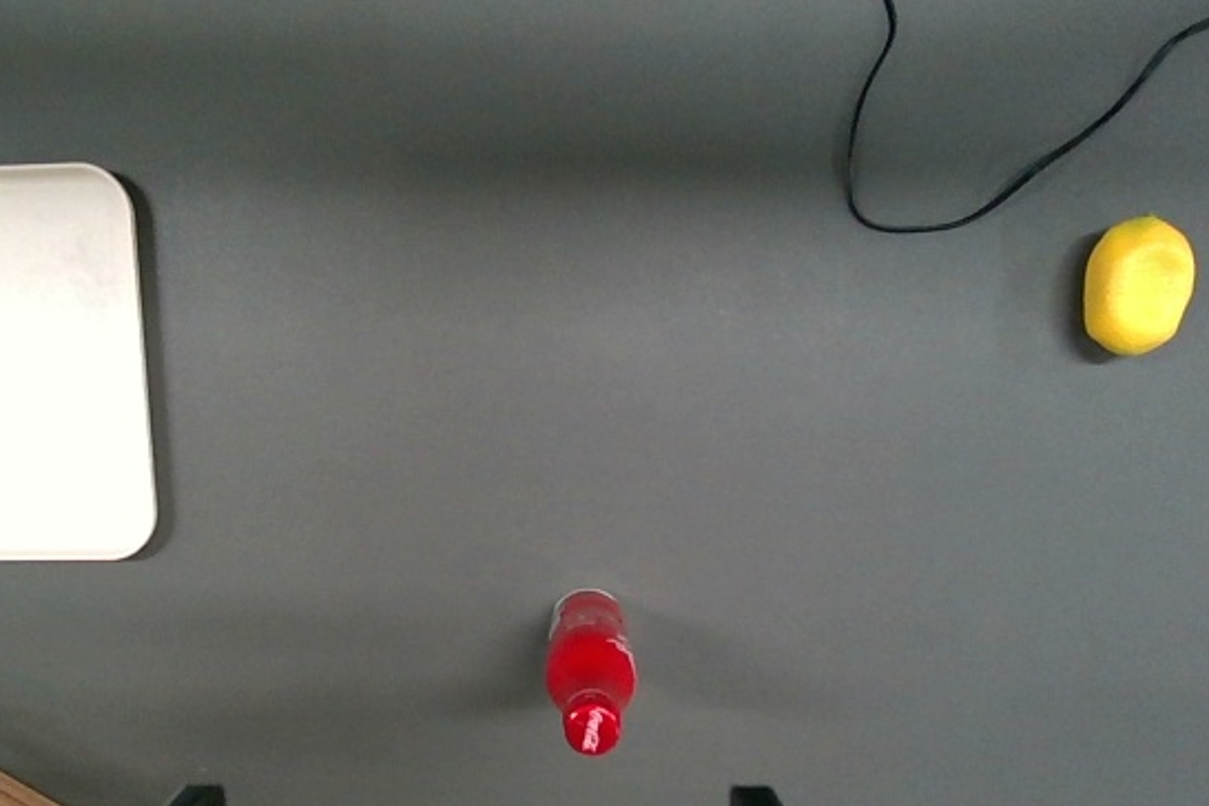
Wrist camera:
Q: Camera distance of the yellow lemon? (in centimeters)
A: 52.1
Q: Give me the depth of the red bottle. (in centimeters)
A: 47.0
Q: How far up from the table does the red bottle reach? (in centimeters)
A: 18.5
